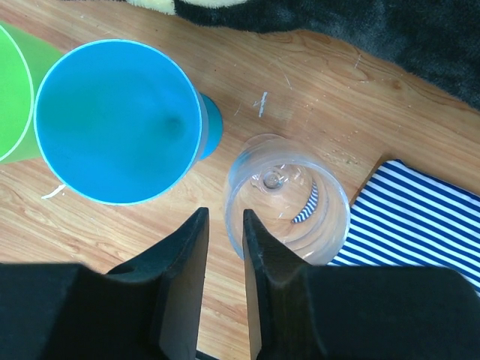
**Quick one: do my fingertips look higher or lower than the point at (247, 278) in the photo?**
The fingertips are higher in the photo.

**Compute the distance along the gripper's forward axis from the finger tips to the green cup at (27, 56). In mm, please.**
That'd be 56 millimetres.

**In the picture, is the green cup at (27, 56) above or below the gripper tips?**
The green cup at (27, 56) appears above the gripper tips in the picture.

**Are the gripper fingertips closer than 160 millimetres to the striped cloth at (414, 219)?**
No

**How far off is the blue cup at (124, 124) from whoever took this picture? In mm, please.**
Somewhere near 206 millimetres.

